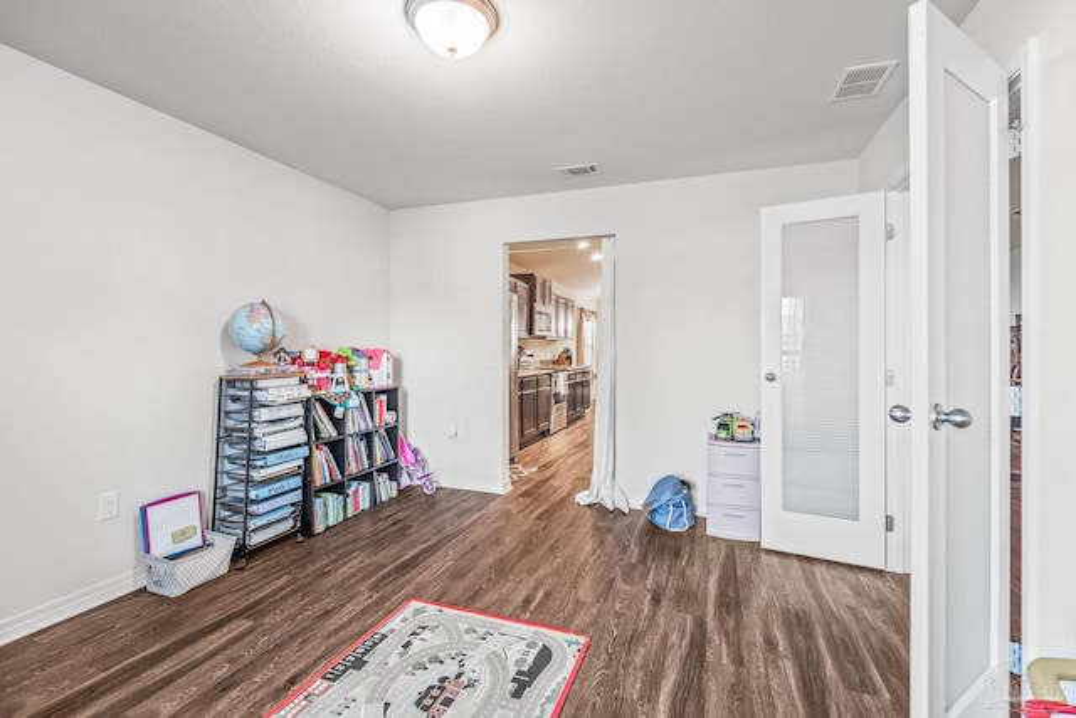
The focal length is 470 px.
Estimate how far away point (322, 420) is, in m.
3.210
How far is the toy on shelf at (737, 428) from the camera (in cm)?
314.5
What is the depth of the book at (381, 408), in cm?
373.8
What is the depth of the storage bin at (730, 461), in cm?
302.1
